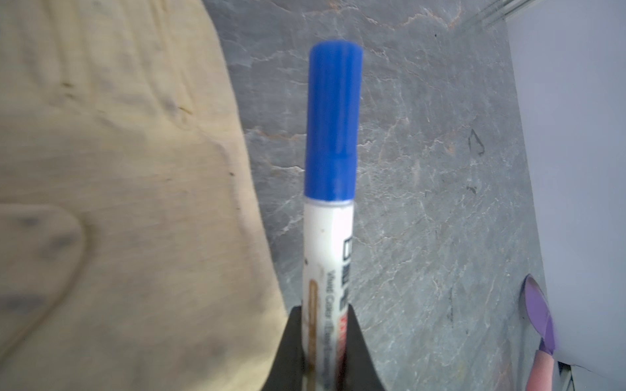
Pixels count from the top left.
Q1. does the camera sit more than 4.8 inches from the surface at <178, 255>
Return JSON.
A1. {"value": false}

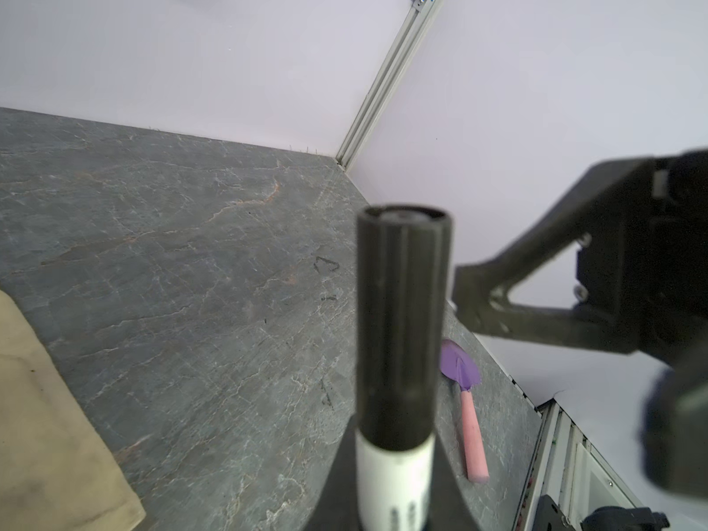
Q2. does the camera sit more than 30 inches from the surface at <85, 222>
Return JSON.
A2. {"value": false}

